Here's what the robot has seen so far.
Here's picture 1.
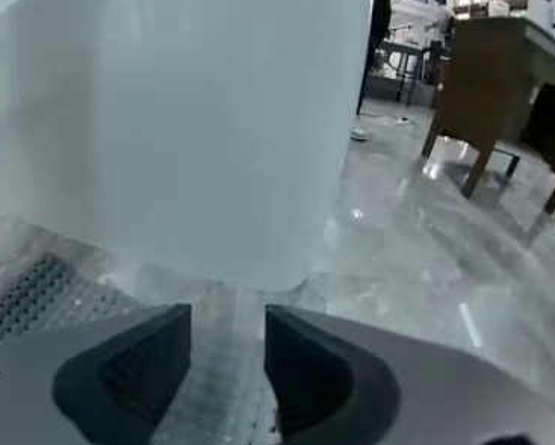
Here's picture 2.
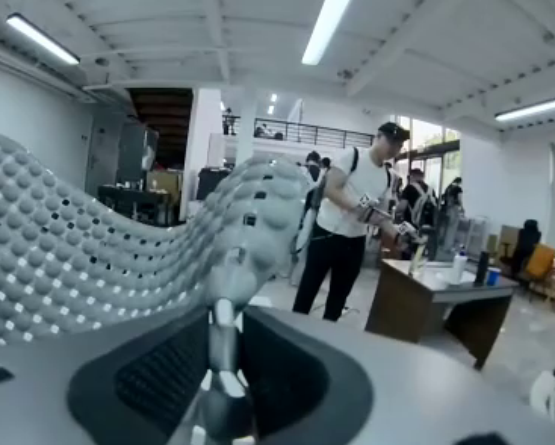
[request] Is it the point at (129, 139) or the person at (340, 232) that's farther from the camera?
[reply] Looks like the point at (129, 139).
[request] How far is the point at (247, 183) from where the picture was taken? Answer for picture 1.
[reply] It's about 323 millimetres away.
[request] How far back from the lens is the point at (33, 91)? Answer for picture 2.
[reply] Somewhere near 1902 millimetres.
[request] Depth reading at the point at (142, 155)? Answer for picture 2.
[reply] 3078 millimetres.
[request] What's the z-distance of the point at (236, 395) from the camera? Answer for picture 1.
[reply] I'd say 308 millimetres.
